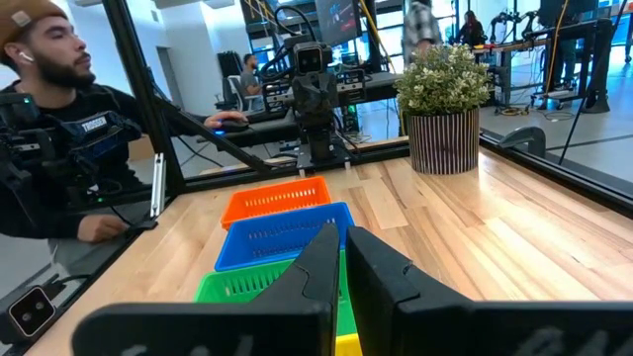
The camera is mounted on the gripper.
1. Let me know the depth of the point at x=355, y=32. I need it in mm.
1002 mm
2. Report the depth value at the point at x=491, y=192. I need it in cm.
52.1 cm
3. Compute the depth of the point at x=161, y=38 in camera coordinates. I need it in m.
4.302 m
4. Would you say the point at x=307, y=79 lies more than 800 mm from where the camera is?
no
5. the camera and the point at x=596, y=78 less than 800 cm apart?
yes
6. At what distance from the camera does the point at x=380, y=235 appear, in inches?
18.0 in
